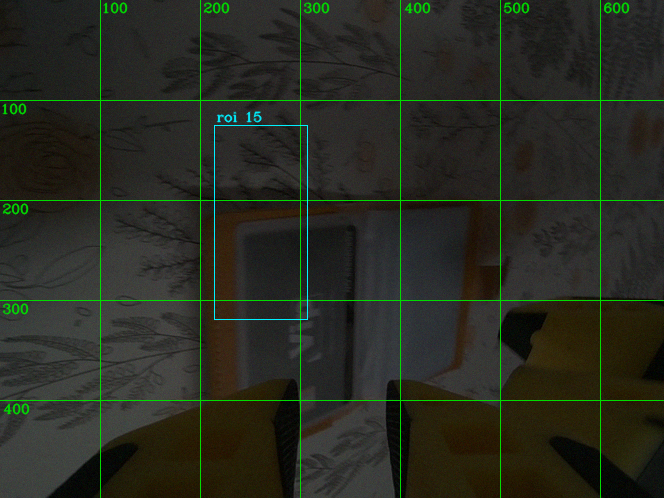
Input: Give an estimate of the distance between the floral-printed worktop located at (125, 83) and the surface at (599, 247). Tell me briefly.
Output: My estimate is 36.9 cm.
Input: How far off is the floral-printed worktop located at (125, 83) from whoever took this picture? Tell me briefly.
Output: I'd say 12.5 cm.
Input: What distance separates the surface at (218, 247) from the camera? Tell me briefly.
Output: About 14.3 cm from the camera.
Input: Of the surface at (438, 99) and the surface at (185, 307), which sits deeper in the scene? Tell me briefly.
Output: It's the surface at (438, 99).
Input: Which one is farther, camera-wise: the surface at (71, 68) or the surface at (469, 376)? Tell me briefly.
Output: The surface at (469, 376), I'd say.
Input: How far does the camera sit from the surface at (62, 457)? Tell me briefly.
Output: It's roughly 13.5 cm from the lens.
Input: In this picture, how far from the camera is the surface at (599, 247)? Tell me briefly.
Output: The surface at (599, 247) sits about 34.5 cm away.
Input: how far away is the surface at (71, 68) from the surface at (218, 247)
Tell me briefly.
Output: It comes to 6.8 cm.
